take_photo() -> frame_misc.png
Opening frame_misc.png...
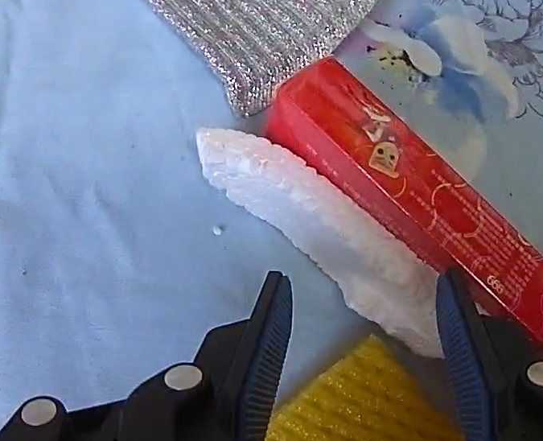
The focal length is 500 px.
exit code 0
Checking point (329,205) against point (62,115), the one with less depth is point (329,205).
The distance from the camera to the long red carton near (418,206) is 12.6 centimetres.
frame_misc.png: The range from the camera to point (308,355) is 14.9 centimetres.
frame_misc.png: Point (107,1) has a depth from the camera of 18.1 centimetres.
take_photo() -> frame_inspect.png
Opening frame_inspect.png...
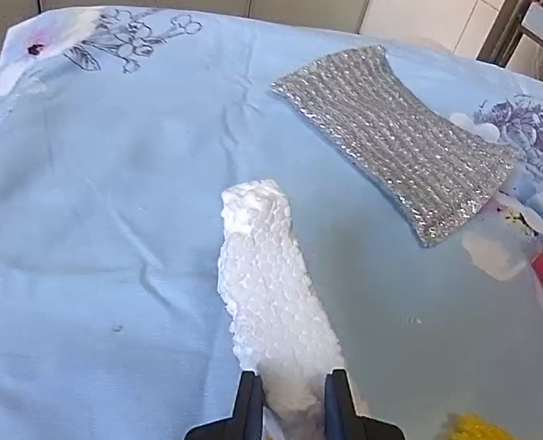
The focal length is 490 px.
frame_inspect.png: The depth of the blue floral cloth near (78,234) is 19.7 centimetres.
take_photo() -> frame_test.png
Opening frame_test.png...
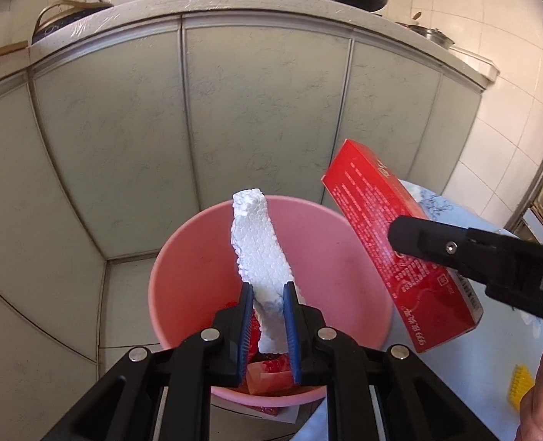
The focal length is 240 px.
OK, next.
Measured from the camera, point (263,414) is 29.3 centimetres away.
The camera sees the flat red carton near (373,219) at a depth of 12.8 centimetres.
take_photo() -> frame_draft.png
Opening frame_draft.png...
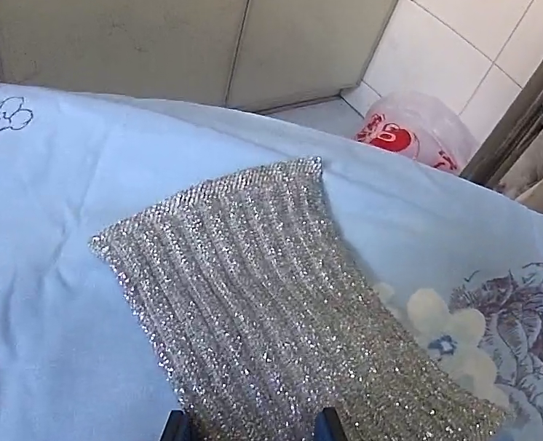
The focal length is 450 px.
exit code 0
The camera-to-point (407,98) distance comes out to 86.4 centimetres.
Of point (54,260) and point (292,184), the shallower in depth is point (54,260).
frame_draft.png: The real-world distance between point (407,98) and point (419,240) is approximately 76.3 centimetres.
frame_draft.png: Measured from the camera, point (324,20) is 81.1 centimetres away.
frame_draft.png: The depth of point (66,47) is 54.5 centimetres.
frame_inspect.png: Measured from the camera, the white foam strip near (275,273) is 13.4 centimetres away.
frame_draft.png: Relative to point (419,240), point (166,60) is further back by 50.1 centimetres.
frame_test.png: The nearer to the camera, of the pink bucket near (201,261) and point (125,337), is the pink bucket near (201,261).
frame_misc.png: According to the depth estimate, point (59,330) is 14.1 centimetres from the camera.
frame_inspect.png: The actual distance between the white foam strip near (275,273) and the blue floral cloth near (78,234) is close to 10.5 centimetres.
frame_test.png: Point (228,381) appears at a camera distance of 6.2 centimetres.
